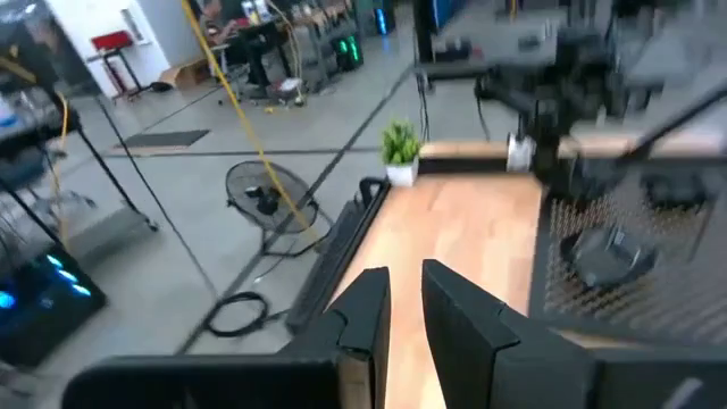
Operator: How far is the large dark perforated metal tray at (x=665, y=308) laterally from where the fingertips are?
Robot: 11.6 inches right
Operator: The large dark perforated metal tray: how far in front of the fingers, along the direction the hand points?
Robot: 8.6 inches
Operator: Along the gripper frame's vertical axis, how far is the large dark perforated metal tray from where the gripper points?
Robot: 6.6 inches down
